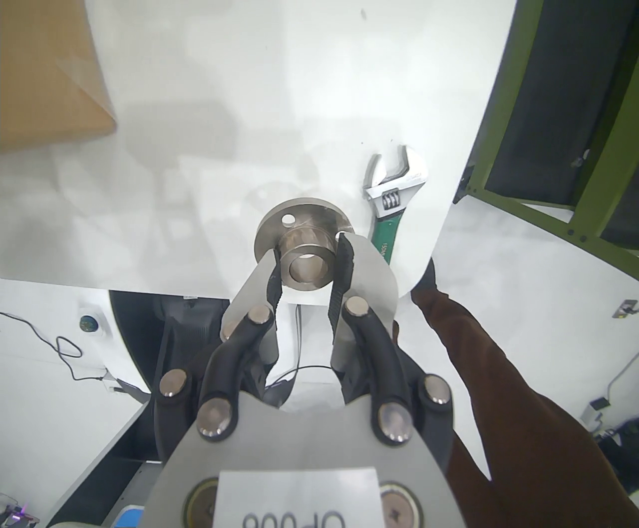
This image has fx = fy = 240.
(1) Is the surface at (473, 150) out past 200 centimetres from the camera? Answer yes or no.
Solution: No
(2) The surface at (522, 272) further away than the surface at (275, 30)? Answer yes or no.
Solution: Yes
(3) Report the depth value at the surface at (282, 325).
Solution: The surface at (282, 325) is at a depth of 63.2 centimetres.
